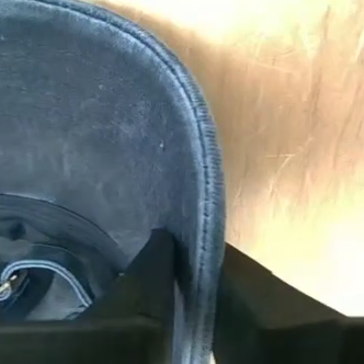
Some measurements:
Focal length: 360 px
[request] distance camera the surface at 141,199
[reply] around 12.1 cm
[request] Along the viewing direction, how far away is the hat at 3,143?
[reply] around 12.2 cm
[request] Need to know the nearer one: the surface at 245,222 or the surface at 124,75.
[reply] the surface at 124,75
[request] So how far away from us is the surface at 133,165 in this picture?
[reply] around 11.8 cm
[request] Can you tell how far the surface at 355,294 is from the camera?
[reply] around 13.4 cm
[request] Which object, the surface at 10,315 or the surface at 176,9, has more distance to the camera?
[reply] the surface at 10,315
